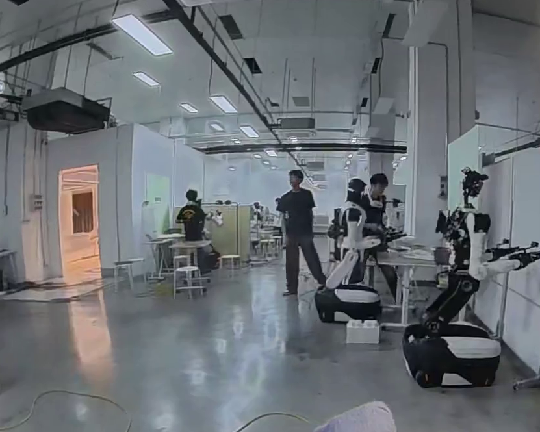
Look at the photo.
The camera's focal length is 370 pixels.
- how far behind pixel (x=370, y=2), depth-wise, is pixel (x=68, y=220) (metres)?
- ~1.37m
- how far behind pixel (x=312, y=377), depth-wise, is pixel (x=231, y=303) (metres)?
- ~2.27m
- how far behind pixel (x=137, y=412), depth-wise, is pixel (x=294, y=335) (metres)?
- ~1.41m
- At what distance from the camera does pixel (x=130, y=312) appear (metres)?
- ~4.59m
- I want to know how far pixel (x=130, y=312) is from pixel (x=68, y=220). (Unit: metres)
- ~3.57m
